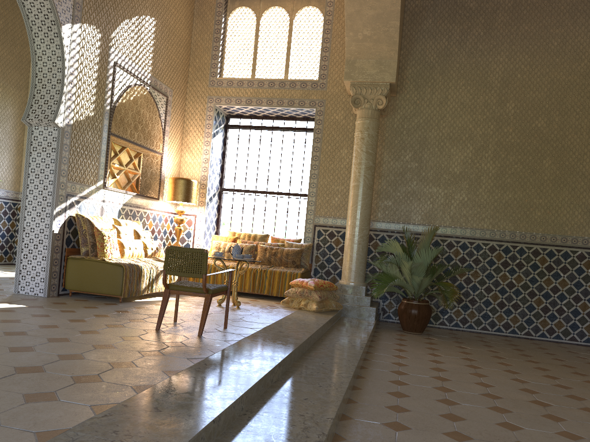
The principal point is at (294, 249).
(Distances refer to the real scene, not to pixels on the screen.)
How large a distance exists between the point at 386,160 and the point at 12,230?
11038 millimetres

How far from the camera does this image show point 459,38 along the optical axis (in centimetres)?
1260

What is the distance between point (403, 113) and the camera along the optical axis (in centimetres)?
1286

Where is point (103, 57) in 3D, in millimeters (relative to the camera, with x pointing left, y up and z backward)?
(3865, 3871, -10293)

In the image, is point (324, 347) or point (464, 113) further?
point (464, 113)

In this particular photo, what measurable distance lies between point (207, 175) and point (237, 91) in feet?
7.84

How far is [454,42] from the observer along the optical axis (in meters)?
12.6

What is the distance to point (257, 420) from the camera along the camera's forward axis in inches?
177

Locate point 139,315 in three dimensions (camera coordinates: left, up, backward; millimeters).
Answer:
(2535, -1073, -8330)

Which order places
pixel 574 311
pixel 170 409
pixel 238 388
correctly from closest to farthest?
1. pixel 170 409
2. pixel 238 388
3. pixel 574 311

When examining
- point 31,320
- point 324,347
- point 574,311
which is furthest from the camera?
point 574,311

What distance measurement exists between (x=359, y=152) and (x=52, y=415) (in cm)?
978

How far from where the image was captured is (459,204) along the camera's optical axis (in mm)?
12567

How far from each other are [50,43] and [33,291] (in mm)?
4487

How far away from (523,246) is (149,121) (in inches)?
373

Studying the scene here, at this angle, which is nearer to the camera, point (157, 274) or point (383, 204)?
point (157, 274)

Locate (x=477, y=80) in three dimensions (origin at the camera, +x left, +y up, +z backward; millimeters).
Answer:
(-4483, 4150, -12501)

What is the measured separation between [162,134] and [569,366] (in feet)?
34.2

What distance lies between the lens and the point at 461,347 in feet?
33.4

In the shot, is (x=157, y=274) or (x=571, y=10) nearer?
(x=157, y=274)

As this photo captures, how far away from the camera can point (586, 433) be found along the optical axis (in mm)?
5552

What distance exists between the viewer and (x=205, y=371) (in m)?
5.25

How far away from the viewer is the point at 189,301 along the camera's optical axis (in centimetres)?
1062
